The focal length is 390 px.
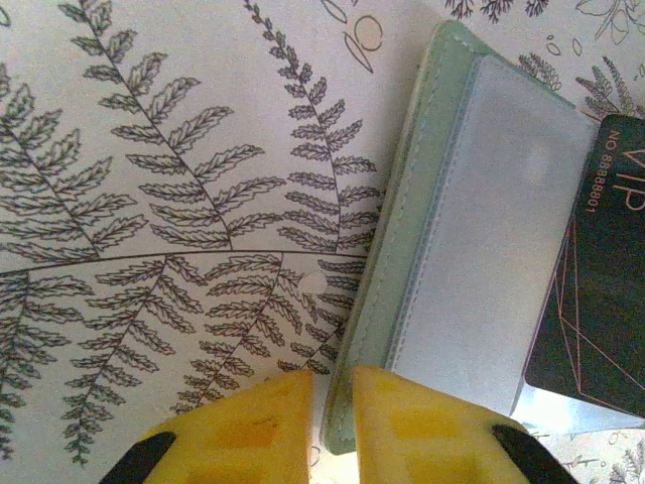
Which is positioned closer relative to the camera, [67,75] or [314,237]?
[67,75]

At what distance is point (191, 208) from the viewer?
79 millimetres

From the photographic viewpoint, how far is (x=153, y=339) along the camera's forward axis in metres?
0.08

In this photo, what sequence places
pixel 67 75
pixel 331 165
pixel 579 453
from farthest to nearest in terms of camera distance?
pixel 579 453 > pixel 331 165 > pixel 67 75

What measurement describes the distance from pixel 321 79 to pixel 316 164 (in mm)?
18

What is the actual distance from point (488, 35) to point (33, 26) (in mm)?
100

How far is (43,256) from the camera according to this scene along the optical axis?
70 mm

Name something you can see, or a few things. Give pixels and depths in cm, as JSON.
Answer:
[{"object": "dark credit card", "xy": [605, 283], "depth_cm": 11.9}]

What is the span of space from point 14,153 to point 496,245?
0.11 metres

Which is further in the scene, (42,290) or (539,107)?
(539,107)

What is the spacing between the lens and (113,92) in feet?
0.23

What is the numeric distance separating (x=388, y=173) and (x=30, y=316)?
0.261 ft

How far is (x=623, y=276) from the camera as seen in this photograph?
0.385 feet

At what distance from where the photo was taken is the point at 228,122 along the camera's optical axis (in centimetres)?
7.9

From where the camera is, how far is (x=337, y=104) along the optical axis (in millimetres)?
88

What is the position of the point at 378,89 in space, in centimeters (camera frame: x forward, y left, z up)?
(9.1, -1.2, 3.6)

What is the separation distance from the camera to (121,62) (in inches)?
2.73

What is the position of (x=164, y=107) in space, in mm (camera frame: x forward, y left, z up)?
(73, 30, 25)
